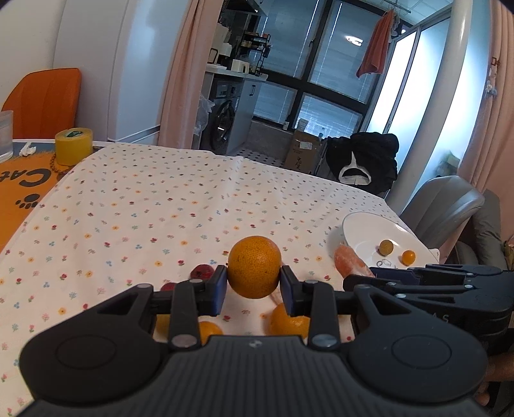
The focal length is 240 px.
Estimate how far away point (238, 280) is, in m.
0.144
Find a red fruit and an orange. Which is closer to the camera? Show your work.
Red fruit: pixel (204, 271), depth ~ 21.8 cm
Orange: pixel (254, 262), depth ~ 14.3 cm
Depths: 14.3 < 21.8
Answer: orange
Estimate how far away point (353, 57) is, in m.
2.123
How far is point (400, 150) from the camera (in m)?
1.295
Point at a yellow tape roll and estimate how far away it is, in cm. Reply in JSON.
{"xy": [74, 144], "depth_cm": 32.0}
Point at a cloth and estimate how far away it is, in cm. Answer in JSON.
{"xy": [373, 61], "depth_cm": 154.2}
